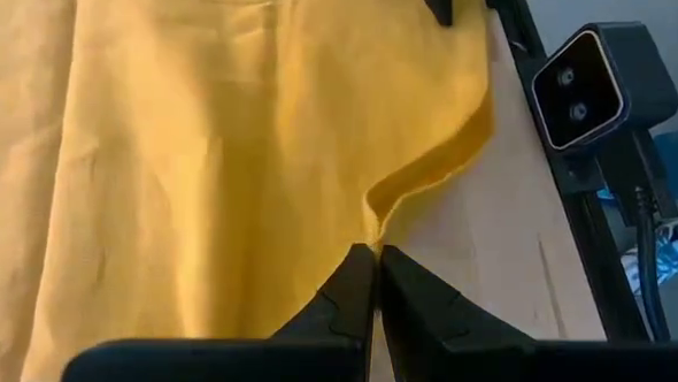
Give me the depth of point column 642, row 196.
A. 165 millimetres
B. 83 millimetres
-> A
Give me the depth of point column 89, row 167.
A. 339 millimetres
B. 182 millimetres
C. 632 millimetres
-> B
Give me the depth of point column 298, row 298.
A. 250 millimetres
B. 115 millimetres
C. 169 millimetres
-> C
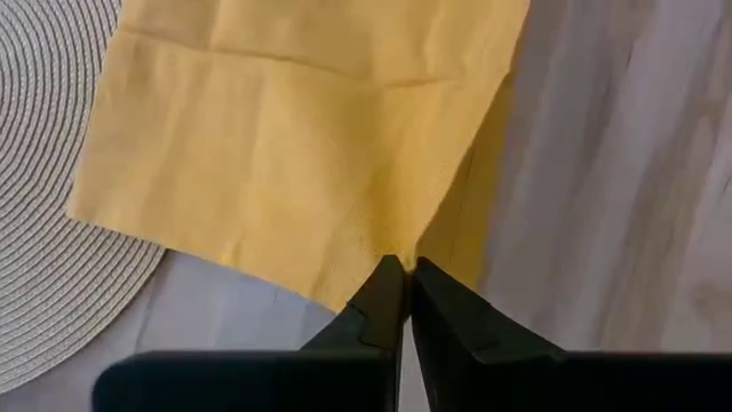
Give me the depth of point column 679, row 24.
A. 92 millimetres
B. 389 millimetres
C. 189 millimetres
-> C
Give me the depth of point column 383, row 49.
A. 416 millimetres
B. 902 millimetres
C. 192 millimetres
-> C
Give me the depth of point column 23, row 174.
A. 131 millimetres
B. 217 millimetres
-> B
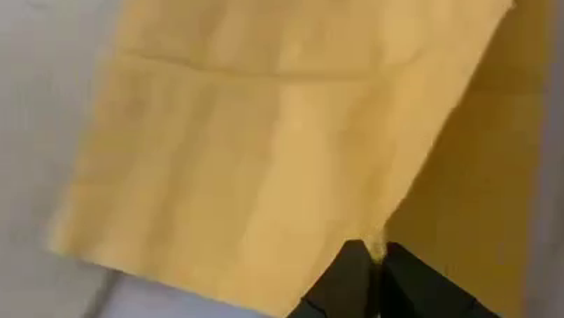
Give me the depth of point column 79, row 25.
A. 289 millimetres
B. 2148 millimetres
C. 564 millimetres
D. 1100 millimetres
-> A
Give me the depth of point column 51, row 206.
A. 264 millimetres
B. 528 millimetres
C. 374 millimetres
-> A
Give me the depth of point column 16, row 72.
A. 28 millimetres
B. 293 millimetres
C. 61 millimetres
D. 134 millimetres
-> B
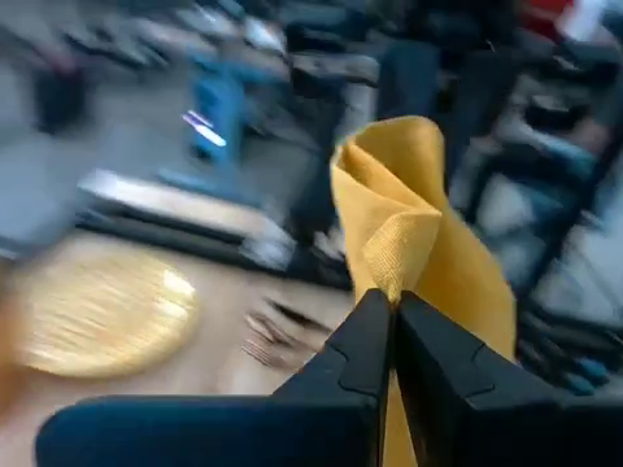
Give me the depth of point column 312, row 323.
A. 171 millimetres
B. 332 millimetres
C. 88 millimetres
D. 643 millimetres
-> D
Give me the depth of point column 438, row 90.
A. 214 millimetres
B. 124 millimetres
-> A
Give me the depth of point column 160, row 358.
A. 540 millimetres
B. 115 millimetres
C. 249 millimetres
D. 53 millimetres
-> A
